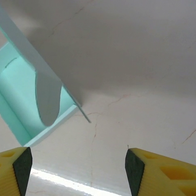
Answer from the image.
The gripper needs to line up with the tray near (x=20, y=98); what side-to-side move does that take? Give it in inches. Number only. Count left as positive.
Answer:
+4.0
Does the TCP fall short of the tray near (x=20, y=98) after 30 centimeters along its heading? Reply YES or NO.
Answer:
NO.
